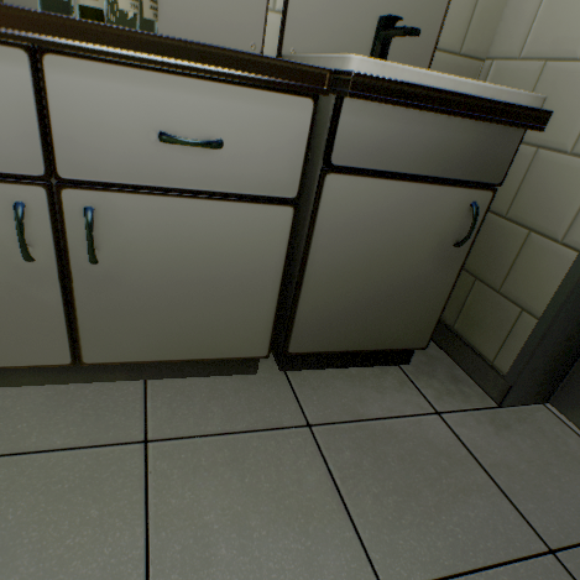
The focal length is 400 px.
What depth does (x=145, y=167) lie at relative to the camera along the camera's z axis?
96 cm

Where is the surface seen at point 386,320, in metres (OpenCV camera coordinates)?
(0.35, 0.12, 1.44)

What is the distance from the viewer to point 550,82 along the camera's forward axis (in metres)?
1.44

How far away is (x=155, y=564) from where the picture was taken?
786mm

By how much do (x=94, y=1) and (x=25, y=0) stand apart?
0.87 feet

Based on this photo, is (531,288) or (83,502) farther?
(531,288)

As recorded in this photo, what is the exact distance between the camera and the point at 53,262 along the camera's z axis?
991 mm

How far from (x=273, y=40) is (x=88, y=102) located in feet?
2.68

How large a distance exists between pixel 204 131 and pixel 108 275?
17.5 inches

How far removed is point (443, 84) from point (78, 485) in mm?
1344

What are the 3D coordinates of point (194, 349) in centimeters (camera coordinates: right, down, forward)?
(-31, 19, 124)

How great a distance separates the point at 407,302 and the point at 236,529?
0.93 metres

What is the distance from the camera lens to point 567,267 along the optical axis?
1.34 m

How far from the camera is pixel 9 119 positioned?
0.83 meters

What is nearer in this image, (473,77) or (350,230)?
(350,230)

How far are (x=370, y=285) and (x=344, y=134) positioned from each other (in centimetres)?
49

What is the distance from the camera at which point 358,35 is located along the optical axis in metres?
1.51

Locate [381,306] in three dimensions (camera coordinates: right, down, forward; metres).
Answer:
(0.32, 0.06, 1.40)

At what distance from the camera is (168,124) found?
3.06ft

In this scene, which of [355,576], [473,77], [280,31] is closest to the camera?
[355,576]

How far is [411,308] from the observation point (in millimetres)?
1450

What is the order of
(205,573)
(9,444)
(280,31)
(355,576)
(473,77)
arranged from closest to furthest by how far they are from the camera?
(205,573) → (355,576) → (9,444) → (280,31) → (473,77)

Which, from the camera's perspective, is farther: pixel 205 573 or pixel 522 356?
pixel 522 356
